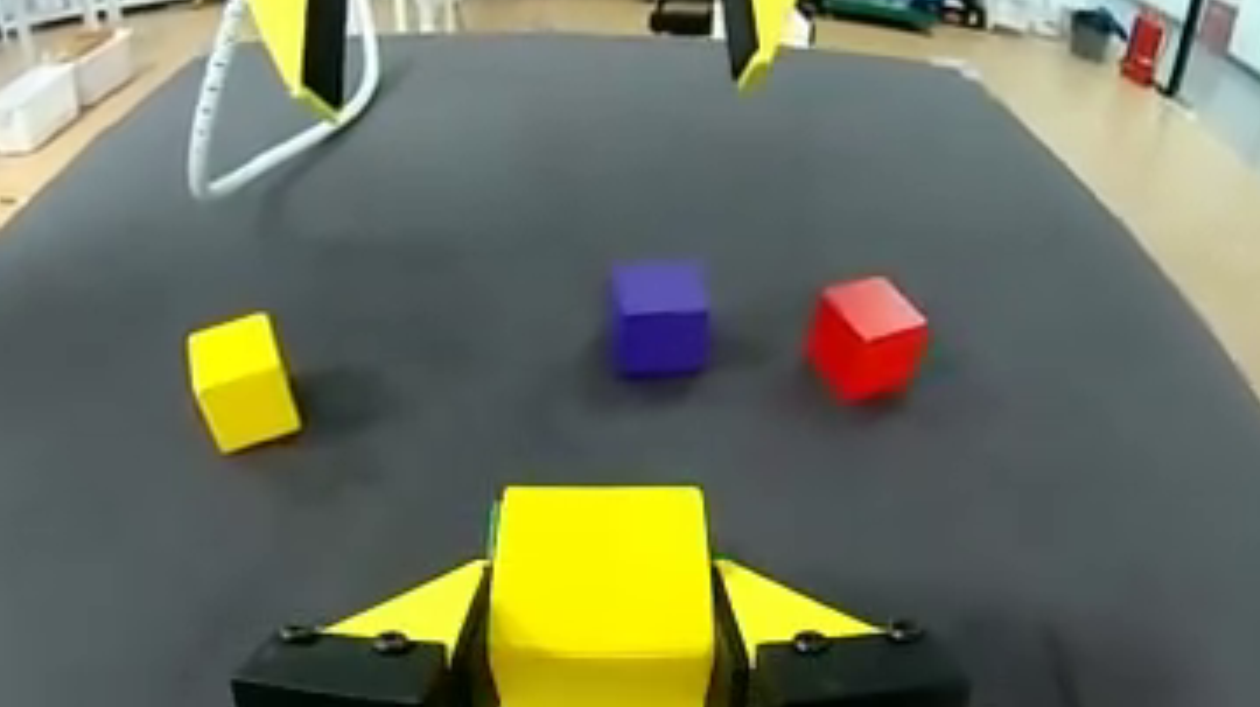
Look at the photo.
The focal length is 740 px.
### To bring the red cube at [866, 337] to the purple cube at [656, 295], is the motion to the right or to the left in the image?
left

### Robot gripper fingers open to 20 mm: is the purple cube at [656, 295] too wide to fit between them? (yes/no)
yes

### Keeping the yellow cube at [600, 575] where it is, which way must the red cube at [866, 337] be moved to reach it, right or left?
left

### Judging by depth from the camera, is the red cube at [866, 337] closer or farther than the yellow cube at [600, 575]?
farther

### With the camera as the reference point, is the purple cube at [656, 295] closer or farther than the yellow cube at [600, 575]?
farther

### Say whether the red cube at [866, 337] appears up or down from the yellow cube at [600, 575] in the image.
up

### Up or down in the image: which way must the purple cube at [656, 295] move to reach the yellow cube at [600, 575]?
down

